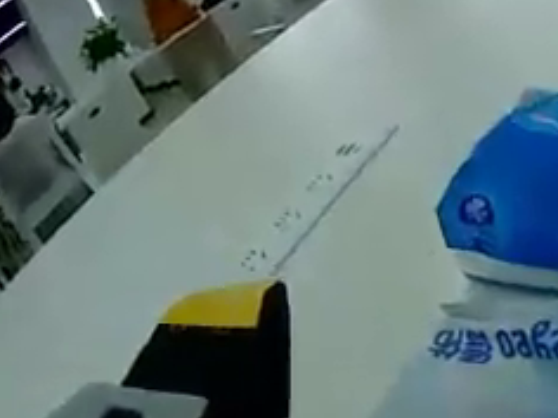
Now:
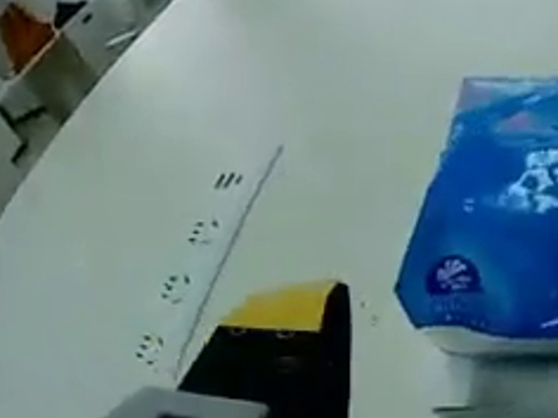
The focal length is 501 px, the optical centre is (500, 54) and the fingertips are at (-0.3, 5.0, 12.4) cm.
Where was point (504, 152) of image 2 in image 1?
[525, 133]
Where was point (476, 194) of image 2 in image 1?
[500, 159]
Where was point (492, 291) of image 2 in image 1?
[501, 227]
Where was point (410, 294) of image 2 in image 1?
[447, 217]
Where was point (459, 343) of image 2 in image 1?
[476, 267]
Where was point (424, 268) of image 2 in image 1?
[458, 200]
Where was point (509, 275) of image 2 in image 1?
[513, 217]
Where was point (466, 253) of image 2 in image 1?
[488, 196]
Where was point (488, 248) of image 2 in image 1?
[502, 196]
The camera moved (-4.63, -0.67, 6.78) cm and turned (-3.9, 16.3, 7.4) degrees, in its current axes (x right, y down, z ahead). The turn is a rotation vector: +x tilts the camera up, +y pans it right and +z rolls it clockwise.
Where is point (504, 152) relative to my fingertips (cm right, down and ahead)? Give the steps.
In image 1: (525, 133)
Lens distortion: small
Corrected for the turn = (525, 133) rotated by (3.9, -16.3, -7.4) degrees = (389, 105)
Shift in x = 389 - 504 = -115 px
Pixels from centre = 389 - 500 = -111 px
Depth = (focal length × move right - pixels from centre × move ahead) / shift = (501 × (-4.63) - (-111) × 6.78) / (-115) = (-2319.63 - (-752.58)) / (-115) = -1567.05 / (-115) = 13.6 cm
Right of the camera = (x - centre x) × depth / focal length = (504 - 500) × 13.6 / 501 = 0.1 cm
Down from the camera = (y - centre y) × depth / focal length = (152 - 54) × 13.6 / 501 = 2.7 cm
Offset = (right, down, depth) - fingertips = (0.1, 2.7, 13.6) - (-0.3, 5.0, 12.4) = (0.4, -2.3, 1.2) cm
Between the fingers? no
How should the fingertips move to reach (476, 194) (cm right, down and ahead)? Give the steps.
In image 1: (500, 159)
Lens distortion: small
Corrected for the turn = (500, 159) rotated by (3.9, -16.3, -7.4) degrees = (367, 135)
Shift in x = 367 - 476 = -109 px
Pixels from centre = 367 - 500 = -133 px
Depth = (focal length × move right - pixels from centre × move ahead) / shift = (501 × (-4.63) - (-133) × 6.78) / (-109) = (-2319.63 - (-901.74)) / (-109) = -1417.89 / (-109) = 13.0 cm
Right of the camera ≈ -0.6 cm
Down from the camera ≈ 3.8 cm
Offset = (right, down, depth) - fingertips = (-0.6, 3.8, 13.0) - (-0.3, 5.0, 12.4) = (-0.3, -1.2, 0.6) cm
Between the fingers? maybe
